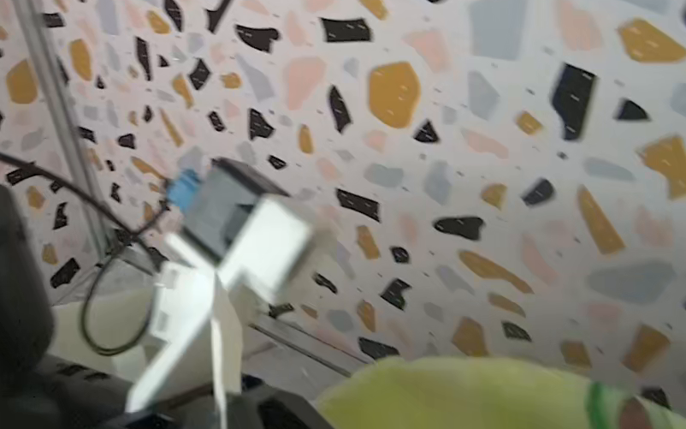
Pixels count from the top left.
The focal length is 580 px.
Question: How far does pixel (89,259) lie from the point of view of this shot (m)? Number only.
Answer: 0.986

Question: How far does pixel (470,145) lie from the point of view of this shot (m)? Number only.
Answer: 0.539

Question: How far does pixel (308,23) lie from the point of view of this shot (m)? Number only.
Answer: 0.553

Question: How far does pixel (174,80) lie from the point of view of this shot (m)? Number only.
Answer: 0.698

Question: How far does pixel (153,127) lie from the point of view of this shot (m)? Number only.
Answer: 0.772

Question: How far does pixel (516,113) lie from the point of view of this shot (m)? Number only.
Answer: 0.501

